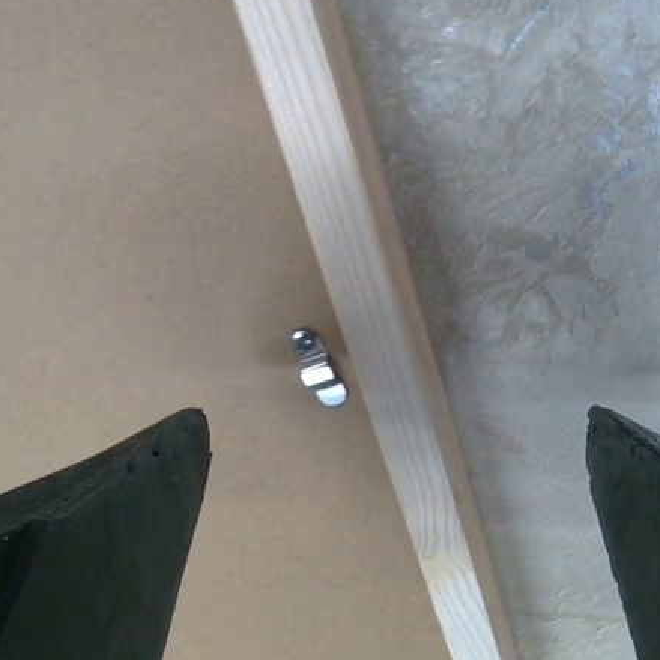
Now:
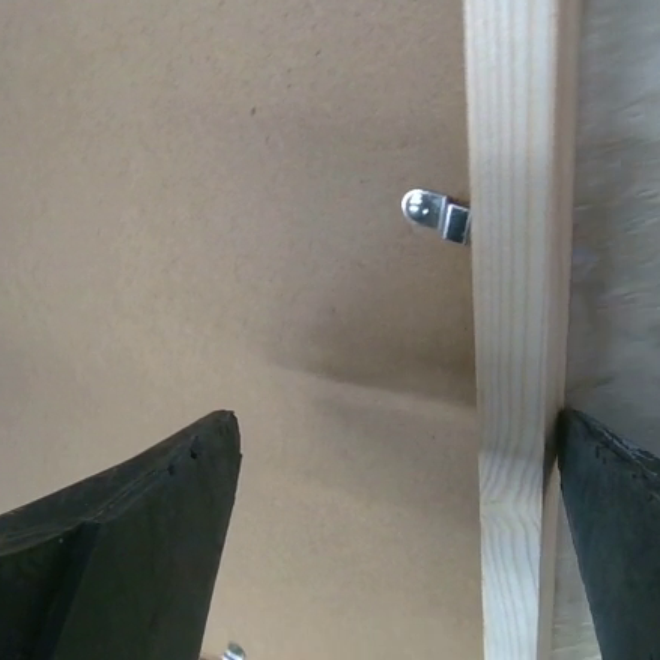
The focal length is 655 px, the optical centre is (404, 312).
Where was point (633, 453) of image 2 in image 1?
on the gripper
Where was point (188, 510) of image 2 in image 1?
on the gripper
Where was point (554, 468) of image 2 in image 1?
moved
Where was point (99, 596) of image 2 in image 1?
on the gripper
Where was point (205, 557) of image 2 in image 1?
on the gripper
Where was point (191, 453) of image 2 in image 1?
on the gripper
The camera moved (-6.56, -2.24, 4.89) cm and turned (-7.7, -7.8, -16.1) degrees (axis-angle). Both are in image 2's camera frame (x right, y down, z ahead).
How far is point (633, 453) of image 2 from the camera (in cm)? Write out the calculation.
In image 1: it moves with the camera, so can't triangulate
Estimated depth ≈ 11.2 cm
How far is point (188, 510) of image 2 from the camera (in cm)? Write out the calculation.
In image 1: it moves with the camera, so can't triangulate
Estimated depth ≈ 11.2 cm
